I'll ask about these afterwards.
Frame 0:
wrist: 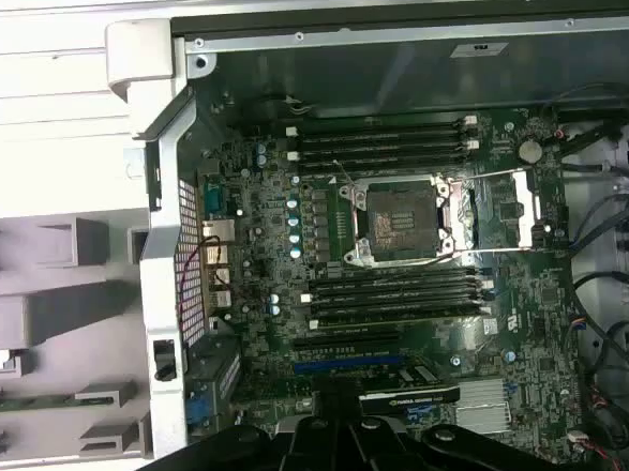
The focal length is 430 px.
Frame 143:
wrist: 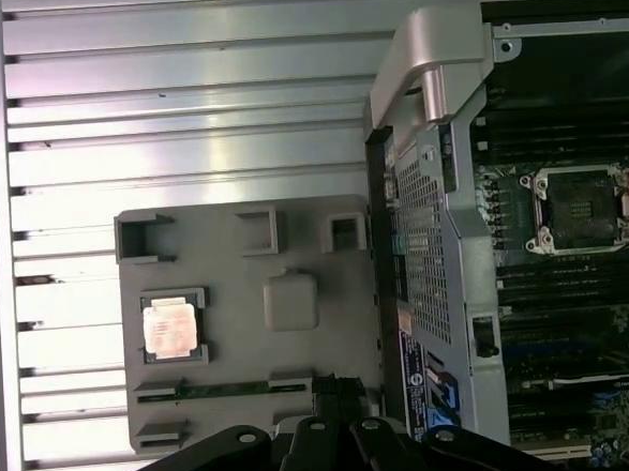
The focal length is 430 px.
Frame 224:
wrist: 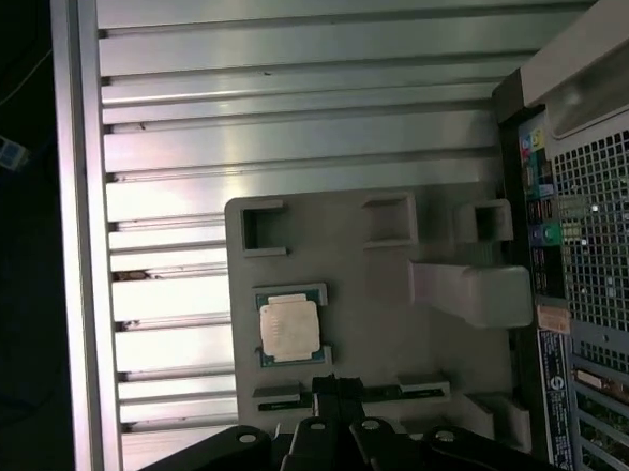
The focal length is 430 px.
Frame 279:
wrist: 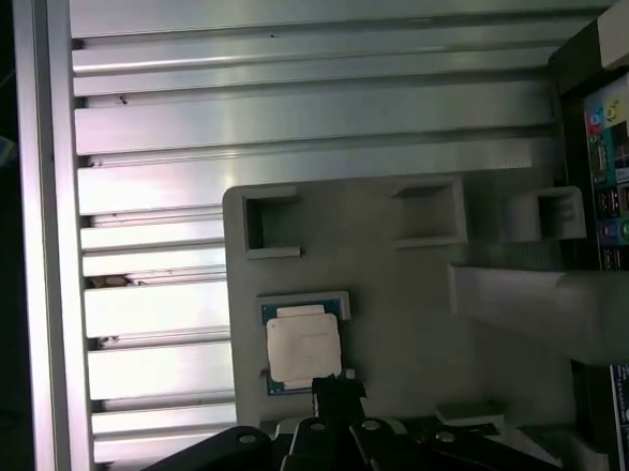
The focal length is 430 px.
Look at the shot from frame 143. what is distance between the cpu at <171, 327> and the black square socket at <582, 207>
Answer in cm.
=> Between the cpu at <171, 327> and the black square socket at <582, 207>, the distance is 36.4 cm.
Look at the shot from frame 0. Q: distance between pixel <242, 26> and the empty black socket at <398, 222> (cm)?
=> The segment joining pixel <242, 26> and the empty black socket at <398, 222> has a length of 20.5 cm.
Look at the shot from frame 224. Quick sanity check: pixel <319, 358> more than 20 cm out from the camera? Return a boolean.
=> true
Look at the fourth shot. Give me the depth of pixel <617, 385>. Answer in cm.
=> The distance from the camera to pixel <617, 385> is 26.3 cm.
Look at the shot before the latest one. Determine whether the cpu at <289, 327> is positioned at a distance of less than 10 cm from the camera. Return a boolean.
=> false
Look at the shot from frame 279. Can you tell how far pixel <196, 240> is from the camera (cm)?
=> The distance from the camera to pixel <196, 240> comes out to 27.6 cm.
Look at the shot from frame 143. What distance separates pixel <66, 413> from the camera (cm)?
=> The distance from the camera to pixel <66, 413> comes out to 36.7 cm.
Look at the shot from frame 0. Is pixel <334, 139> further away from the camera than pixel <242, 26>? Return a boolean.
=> true
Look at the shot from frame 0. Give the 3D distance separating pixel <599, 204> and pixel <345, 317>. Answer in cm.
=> Between pixel <599, 204> and pixel <345, 317>, the distance is 22.5 cm.
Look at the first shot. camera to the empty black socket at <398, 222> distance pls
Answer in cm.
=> Measured from the camera, the empty black socket at <398, 222> is 35.7 cm away.
